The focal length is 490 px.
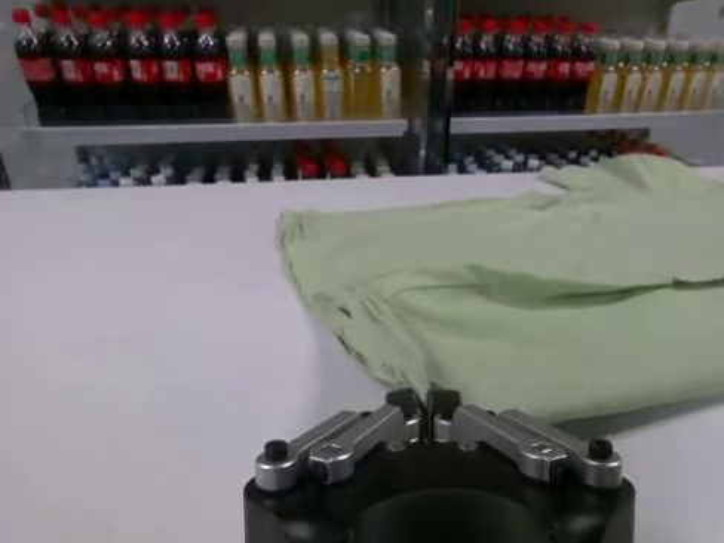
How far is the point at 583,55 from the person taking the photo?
1283 millimetres

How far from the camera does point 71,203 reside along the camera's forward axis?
0.510 m

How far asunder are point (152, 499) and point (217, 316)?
14.0 cm

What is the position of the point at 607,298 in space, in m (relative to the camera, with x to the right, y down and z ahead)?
(0.176, 0.020, 0.340)

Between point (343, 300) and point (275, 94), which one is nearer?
point (343, 300)

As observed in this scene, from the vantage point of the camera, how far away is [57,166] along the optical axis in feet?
4.180

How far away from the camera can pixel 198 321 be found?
13.16 inches

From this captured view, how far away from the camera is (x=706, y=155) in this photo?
4.863 feet

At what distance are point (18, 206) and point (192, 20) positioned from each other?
82.3cm

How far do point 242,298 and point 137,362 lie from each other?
0.084 metres

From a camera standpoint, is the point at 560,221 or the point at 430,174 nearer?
the point at 560,221

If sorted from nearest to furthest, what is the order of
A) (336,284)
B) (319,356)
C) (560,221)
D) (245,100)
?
(319,356)
(336,284)
(560,221)
(245,100)

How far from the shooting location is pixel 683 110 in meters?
1.381

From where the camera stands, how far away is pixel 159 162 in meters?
1.351

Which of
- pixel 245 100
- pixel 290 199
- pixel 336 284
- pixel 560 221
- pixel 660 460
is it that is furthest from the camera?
pixel 245 100

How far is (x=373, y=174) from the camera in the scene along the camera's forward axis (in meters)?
1.386

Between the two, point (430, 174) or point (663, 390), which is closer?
point (663, 390)

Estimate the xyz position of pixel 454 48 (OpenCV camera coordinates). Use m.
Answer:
(0.216, -0.516, 1.126)

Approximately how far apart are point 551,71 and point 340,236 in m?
1.126

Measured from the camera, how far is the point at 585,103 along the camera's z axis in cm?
135.7

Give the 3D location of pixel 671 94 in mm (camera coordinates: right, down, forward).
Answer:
(893, -511, 1357)

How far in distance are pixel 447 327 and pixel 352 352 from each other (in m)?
0.063

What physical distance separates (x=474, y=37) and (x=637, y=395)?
1.194 m
